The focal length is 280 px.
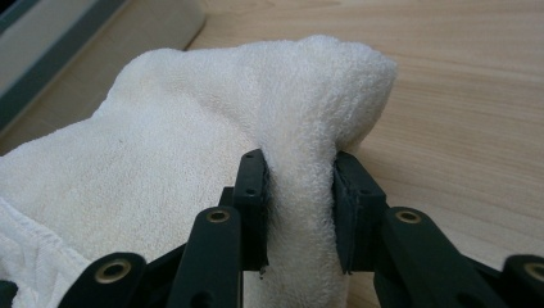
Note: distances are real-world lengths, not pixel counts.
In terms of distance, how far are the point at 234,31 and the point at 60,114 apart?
0.172 metres

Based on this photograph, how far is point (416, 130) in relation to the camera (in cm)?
16.1

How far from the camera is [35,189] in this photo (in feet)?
0.417

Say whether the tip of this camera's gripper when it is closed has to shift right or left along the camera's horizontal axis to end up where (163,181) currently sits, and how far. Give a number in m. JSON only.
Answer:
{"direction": "left", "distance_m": 0.054}

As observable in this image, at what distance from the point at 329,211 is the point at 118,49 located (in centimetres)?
23.9

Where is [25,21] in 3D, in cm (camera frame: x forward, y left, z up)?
(31.1, 27.6, 14.8)

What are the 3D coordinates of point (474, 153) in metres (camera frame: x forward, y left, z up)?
(0.143, -0.105, 0.000)

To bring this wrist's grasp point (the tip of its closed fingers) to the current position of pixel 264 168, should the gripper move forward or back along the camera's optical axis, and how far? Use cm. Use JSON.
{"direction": "back", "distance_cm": 2.0}

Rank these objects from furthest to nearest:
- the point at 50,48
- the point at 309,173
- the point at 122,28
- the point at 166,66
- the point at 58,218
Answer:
the point at 122,28, the point at 50,48, the point at 166,66, the point at 58,218, the point at 309,173

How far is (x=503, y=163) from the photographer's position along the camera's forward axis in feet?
0.445

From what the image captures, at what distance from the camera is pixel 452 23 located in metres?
0.190

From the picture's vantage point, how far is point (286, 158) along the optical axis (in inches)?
3.50

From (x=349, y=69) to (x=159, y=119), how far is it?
0.345 ft

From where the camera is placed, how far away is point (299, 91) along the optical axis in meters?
0.092

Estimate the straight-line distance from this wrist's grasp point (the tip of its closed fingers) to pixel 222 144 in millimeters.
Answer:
32

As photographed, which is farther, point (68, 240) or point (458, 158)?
point (458, 158)

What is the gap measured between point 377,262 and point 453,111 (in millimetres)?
126

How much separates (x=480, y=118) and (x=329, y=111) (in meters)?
0.114

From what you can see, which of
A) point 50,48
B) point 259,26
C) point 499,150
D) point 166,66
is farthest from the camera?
point 259,26

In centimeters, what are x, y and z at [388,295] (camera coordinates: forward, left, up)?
(6.6, -2.8, -3.4)

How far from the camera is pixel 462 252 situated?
0.406ft

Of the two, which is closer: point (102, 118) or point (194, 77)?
point (194, 77)

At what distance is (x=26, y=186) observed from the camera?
0.128 meters

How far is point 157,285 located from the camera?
2.44 inches

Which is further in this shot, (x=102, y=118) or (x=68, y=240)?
(x=102, y=118)

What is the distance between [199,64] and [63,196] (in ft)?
0.289

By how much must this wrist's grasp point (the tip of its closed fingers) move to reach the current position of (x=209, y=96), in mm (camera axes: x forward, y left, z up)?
(24, 39, 34)
